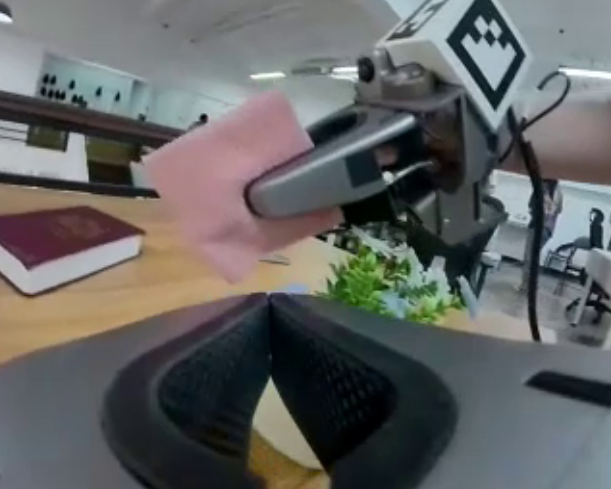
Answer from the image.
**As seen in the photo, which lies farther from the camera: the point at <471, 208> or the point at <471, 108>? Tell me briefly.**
The point at <471, 208> sits farther back.

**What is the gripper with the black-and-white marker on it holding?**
A pink, cloth-like square

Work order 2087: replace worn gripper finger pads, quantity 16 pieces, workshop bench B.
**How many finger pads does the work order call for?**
16 pieces

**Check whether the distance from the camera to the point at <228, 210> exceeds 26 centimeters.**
nope

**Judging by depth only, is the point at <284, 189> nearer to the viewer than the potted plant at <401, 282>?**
yep

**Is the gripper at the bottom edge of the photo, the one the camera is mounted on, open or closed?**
Closed, with its fingertips together

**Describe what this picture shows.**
A wrist-camera view in a bright indoor room shows dark gripper fingers in front, a second gripper with a black-and-white marker holding a pink cloth-like square, and a wooden table with a dark red book and a leafy green plant.

